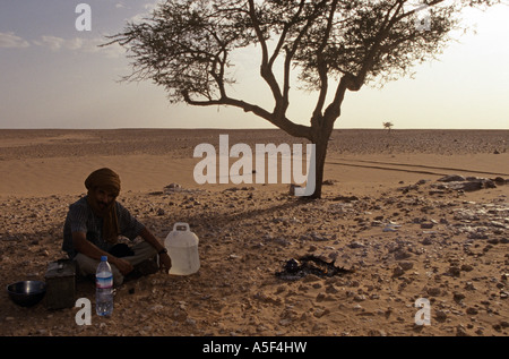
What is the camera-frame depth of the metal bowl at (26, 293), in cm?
414.5
